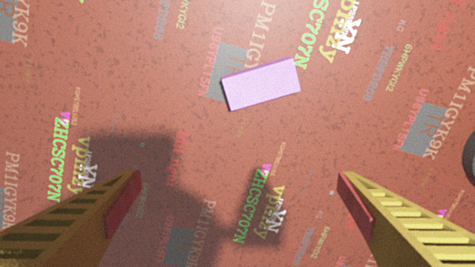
I'm aiming for the block at pixel (261, 83): left or right from here?
Answer:
Confirmed: right.
does the gripper need to shift left to line up with the spot at (223, 104)
Answer:
Yes
Is the spot at (424, 100) less than 400mm away from the gripper tips or not?
Answer:
Yes
